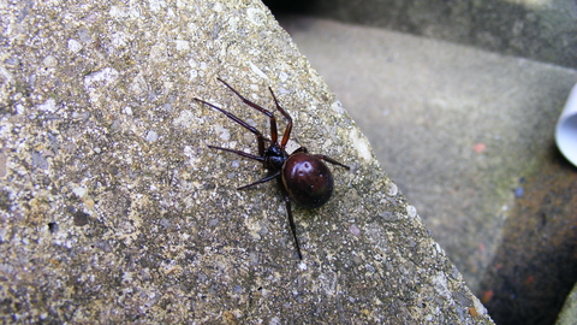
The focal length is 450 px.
Work out how far the spider located at 284,165 is from the camera's viewpoint.
A: 42 cm
B: 14 cm
C: 8 cm
D: 24 cm
C: 8 cm
Work out how far the point at 253,27 is from the camera's viewpoint.
A: 18 cm
B: 9 cm
B: 9 cm
Work out how far the point at 245,240 is from the camera's viewpoint.
A: 11 cm
B: 17 cm
C: 8 cm
D: 26 cm
C: 8 cm
Work out how far the point at 49,142 is from the camera's viewpoint.
A: 5 cm
B: 10 cm
C: 7 cm
D: 3 cm
C: 7 cm
Work out how far the point at 327,133 is from the camera's viewpoint.
A: 14 cm
B: 22 cm
C: 34 cm
D: 8 cm
D: 8 cm
